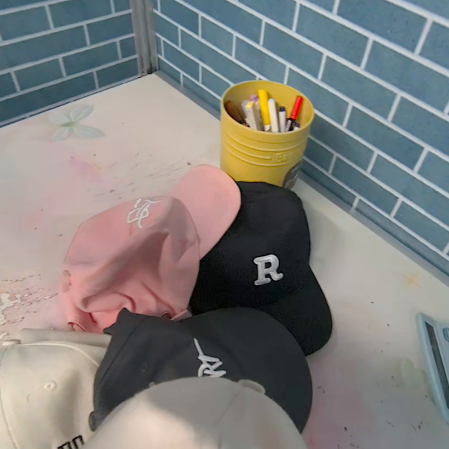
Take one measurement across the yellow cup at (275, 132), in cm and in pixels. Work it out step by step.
Actual size ≈ 10.8 cm
Edges: (220, 126), (308, 137)
Apparent size = sqrt((308 - 220)^2 + (137 - 126)^2) = 89 px
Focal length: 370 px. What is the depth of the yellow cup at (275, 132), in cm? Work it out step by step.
Distance = focal length * actual size / apparent size = 370 * 10.8 / 89 = 44.9 cm
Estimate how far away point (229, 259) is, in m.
0.416
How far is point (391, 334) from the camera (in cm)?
47.9
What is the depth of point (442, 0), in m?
0.405
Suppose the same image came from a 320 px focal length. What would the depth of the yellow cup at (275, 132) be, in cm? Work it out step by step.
Distance = focal length * actual size / apparent size = 320 * 10.8 / 89 = 38.8 cm
